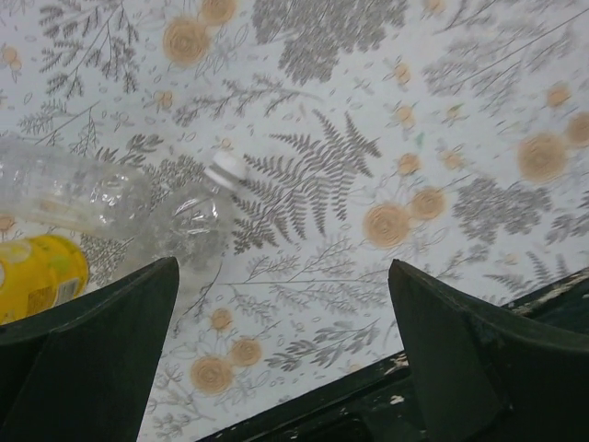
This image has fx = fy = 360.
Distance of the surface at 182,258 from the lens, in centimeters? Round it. It's roughly 33 cm from the lens.
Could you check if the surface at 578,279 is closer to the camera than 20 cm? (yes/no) No.
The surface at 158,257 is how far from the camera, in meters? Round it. About 0.33 m.
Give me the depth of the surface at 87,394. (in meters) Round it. It's about 0.08 m away.
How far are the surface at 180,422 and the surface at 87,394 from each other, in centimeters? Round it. That's roughly 31 cm.
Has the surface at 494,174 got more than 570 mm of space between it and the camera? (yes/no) No.
